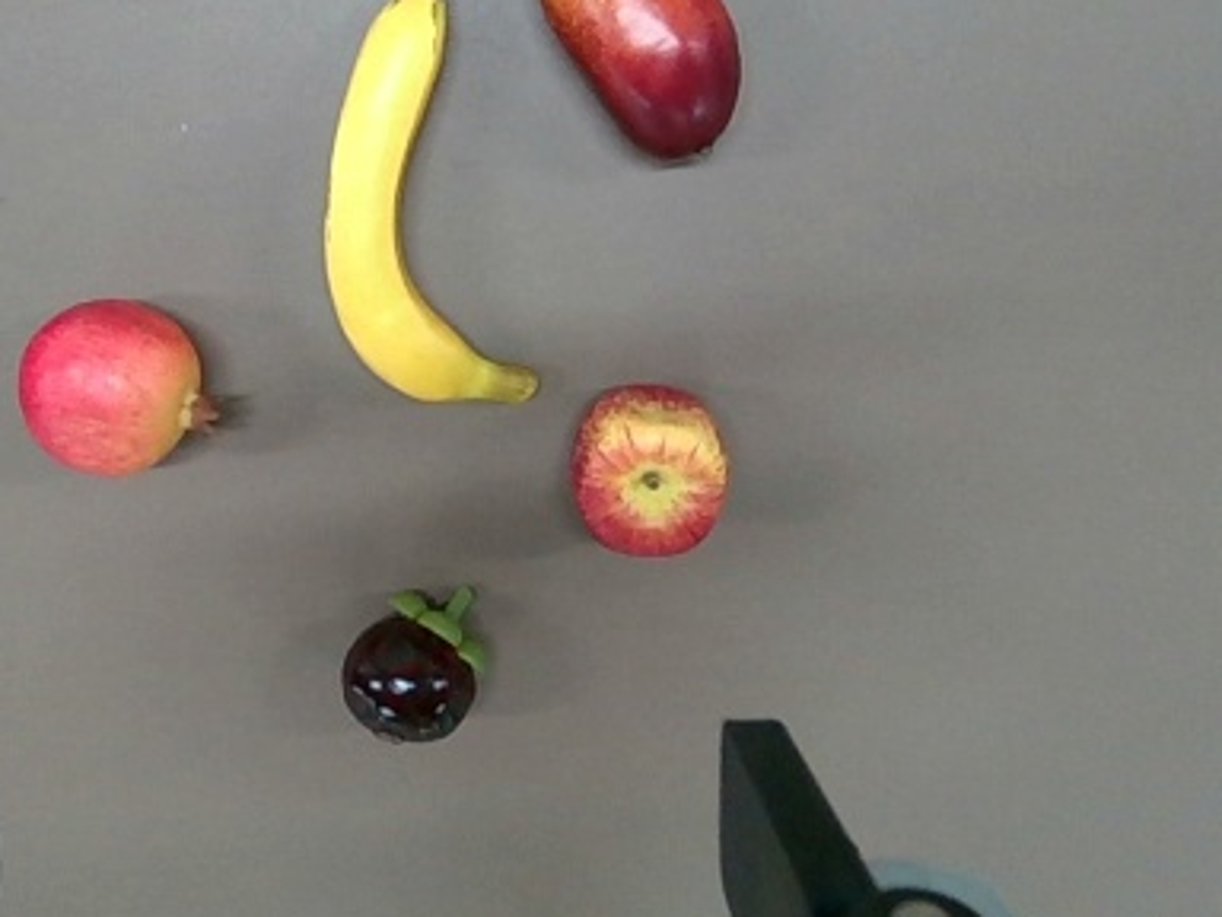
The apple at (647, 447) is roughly 6 centimeters across.
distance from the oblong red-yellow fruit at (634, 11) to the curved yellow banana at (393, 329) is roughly 17 centimeters
